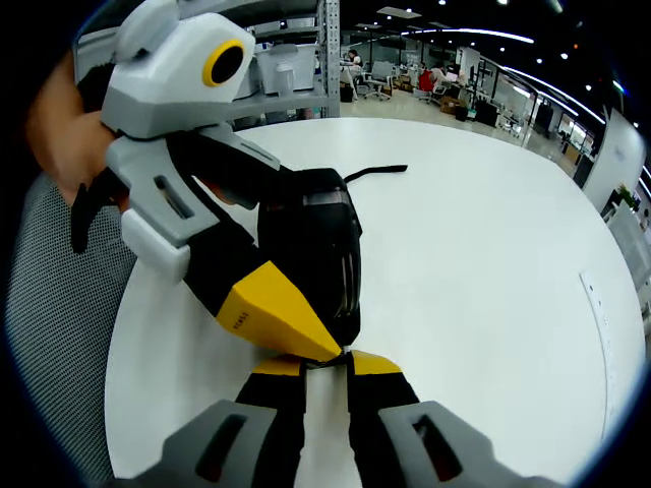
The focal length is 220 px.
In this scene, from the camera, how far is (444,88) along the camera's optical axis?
2882 millimetres

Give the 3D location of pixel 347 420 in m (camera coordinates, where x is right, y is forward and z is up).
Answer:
(0.011, 0.097, -0.099)

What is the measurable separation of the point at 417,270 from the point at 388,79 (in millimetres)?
4491

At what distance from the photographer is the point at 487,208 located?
21.0 cm

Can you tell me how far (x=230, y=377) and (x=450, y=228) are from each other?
0.23 metres

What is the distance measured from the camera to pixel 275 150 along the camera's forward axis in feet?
0.99

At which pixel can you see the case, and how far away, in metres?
(311, 239), 0.084 metres

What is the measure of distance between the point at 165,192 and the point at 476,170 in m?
0.38

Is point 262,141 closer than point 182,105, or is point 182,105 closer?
point 182,105

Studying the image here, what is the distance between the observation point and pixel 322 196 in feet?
0.29

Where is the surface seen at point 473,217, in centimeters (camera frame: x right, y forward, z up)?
(16.2, 20.0, 3.9)

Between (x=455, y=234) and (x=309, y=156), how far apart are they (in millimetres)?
215

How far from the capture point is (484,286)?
0.15 m

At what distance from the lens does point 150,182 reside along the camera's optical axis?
2.41 inches

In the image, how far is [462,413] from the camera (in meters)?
0.09

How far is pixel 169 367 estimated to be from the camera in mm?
111

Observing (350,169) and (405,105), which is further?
(405,105)

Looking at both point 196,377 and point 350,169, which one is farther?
point 350,169
